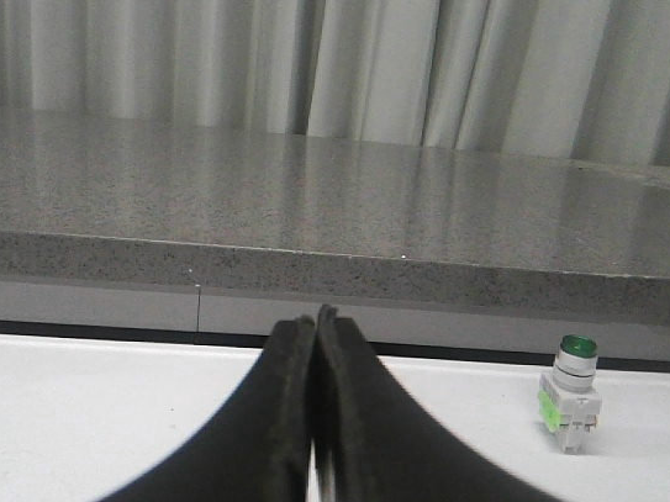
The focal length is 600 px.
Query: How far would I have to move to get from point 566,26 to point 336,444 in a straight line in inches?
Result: About 47.5 in.
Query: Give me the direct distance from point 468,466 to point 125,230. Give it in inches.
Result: About 19.7 in.
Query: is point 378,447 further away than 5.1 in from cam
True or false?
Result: False.
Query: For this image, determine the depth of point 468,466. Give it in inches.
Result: About 2.7 in.
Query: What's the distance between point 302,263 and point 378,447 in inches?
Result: About 17.8 in.
